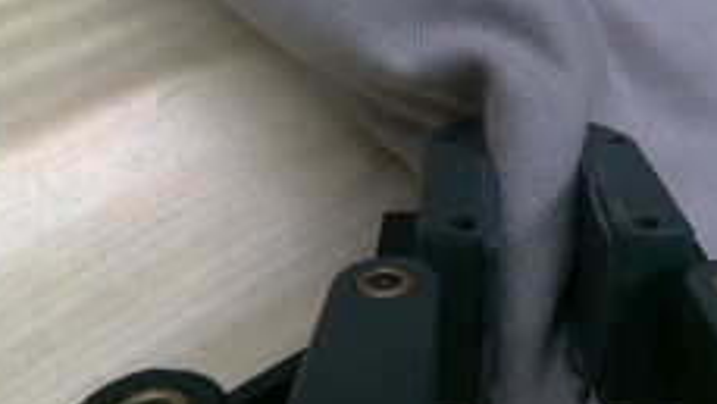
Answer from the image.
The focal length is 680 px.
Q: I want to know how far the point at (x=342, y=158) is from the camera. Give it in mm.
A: Maybe 136 mm.
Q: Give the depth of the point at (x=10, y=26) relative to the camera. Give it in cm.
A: The camera is 14.1 cm from the point at (x=10, y=26).
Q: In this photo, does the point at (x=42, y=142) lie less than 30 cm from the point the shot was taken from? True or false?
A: True
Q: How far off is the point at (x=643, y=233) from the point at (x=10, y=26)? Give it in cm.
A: ~12.5 cm
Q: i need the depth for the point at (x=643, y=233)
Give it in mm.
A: 71 mm, roughly.
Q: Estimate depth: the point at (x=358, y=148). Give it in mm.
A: I'd estimate 135 mm.
